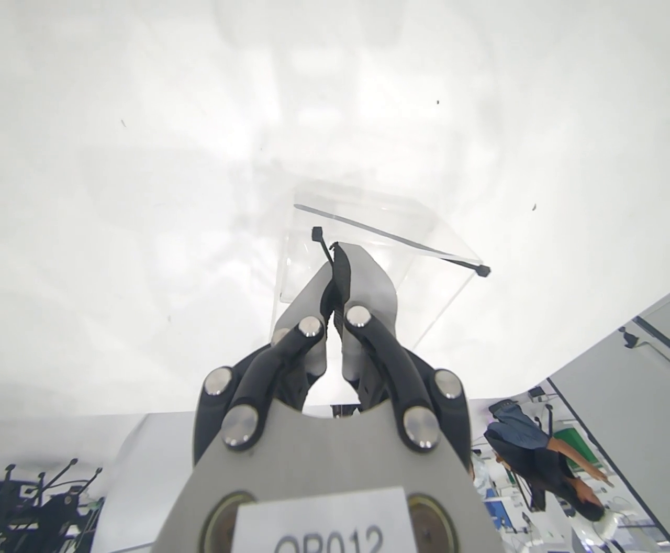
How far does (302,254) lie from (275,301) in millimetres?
48

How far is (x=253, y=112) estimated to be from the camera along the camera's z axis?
9.8 cm

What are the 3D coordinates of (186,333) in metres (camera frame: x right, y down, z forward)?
(-0.123, 0.055, 0.187)

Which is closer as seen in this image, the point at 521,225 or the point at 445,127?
the point at 445,127

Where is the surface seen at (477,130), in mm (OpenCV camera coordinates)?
(66, -64, 112)

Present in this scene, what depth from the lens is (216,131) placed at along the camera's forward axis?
101 millimetres

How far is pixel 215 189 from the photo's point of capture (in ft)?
0.386

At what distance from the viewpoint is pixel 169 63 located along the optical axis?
8.5 cm

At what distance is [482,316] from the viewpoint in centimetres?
21.1

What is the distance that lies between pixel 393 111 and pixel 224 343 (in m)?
0.206

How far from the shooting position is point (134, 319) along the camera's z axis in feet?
0.560

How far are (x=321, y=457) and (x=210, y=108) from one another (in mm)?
126

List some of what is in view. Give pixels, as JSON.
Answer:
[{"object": "spare zip tie", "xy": [387, 237]}, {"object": "clear stand", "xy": [424, 284]}]

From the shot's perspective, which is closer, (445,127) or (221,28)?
(221,28)

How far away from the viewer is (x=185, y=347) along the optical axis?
0.199 m

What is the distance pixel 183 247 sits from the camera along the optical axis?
0.450ft

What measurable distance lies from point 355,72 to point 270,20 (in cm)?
3.4

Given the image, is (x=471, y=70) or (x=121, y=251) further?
(x=121, y=251)
